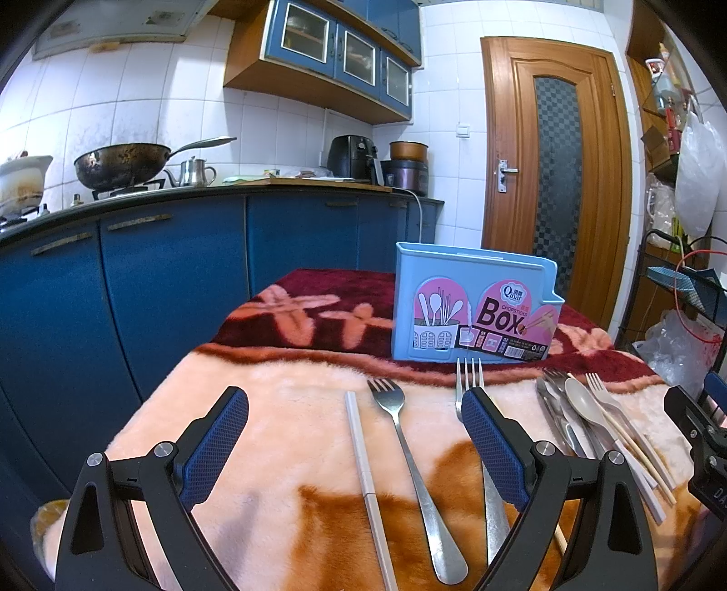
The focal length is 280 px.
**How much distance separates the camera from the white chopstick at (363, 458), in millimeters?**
155 mm.

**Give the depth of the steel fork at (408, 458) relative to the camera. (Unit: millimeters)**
156 mm.

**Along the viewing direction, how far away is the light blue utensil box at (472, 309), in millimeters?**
246 mm.

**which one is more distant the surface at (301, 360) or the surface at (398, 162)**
The surface at (398, 162).

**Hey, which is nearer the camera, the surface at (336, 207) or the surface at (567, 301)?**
The surface at (336, 207).

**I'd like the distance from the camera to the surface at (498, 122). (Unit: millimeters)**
1099 mm.

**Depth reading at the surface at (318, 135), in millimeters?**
1325 mm.

